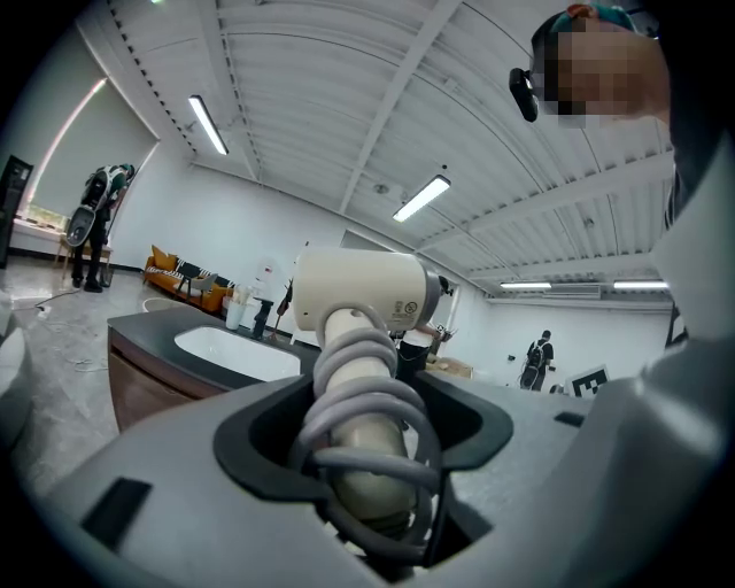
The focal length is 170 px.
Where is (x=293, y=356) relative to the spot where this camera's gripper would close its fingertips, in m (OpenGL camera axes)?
(-0.330, -0.234, -0.593)

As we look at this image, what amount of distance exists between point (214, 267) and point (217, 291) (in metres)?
0.815

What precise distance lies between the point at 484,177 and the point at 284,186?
3412 millimetres

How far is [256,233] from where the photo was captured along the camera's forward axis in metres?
2.990

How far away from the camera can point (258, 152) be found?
2185 millimetres

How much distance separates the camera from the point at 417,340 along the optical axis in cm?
173.2

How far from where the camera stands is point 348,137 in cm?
170.1

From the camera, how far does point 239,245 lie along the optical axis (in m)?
2.877

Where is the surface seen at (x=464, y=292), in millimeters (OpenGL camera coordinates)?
(2913, -22, -4752)

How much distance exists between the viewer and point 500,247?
284.7 centimetres

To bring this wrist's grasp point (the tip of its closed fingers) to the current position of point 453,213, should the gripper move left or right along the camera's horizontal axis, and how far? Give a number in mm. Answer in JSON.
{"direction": "right", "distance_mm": 1403}

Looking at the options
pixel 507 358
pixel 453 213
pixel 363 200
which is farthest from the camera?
pixel 507 358

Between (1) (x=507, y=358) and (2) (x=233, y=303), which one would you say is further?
(1) (x=507, y=358)

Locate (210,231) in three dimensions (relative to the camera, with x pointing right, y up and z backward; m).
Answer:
(-3.092, 1.196, -2.642)

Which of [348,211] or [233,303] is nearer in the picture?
[233,303]

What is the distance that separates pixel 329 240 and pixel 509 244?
355.9 cm

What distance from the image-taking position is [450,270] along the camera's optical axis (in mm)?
4570

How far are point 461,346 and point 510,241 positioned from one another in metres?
3.361

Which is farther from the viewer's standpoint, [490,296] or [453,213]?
[490,296]

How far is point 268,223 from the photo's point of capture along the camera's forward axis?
10.043 ft

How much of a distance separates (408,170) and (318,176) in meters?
1.572

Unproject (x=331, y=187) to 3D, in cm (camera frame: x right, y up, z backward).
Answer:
(-65.4, 192.6, -289.3)

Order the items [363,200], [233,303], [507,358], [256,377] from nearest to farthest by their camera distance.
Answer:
[256,377]
[233,303]
[363,200]
[507,358]

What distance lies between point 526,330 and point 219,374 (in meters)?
5.921

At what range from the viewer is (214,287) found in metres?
2.270

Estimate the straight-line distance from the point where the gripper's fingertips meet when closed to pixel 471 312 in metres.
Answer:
5.764

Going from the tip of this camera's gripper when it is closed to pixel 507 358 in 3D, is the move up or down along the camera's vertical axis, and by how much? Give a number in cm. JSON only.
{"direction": "down", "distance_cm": 187.3}
